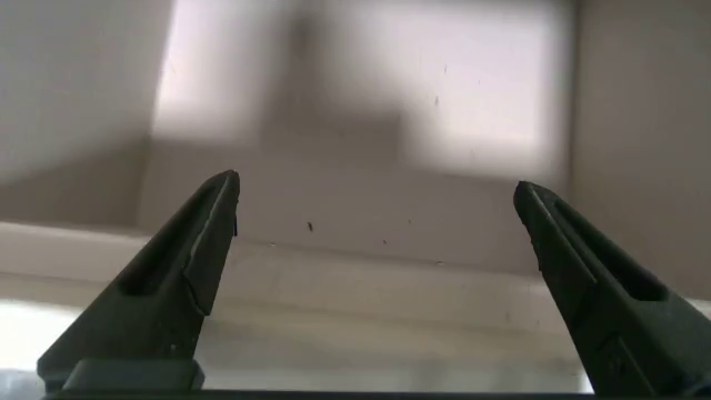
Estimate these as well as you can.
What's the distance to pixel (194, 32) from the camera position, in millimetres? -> Somewhere near 286 mm.
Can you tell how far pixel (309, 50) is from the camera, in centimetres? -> Approximately 28.2 cm.
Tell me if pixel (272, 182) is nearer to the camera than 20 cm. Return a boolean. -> false
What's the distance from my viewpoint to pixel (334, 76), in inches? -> Roughly 11.0 in from the viewpoint.
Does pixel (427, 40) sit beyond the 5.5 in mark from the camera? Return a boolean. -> true
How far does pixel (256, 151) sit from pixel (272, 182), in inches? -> It comes to 1.1 in.
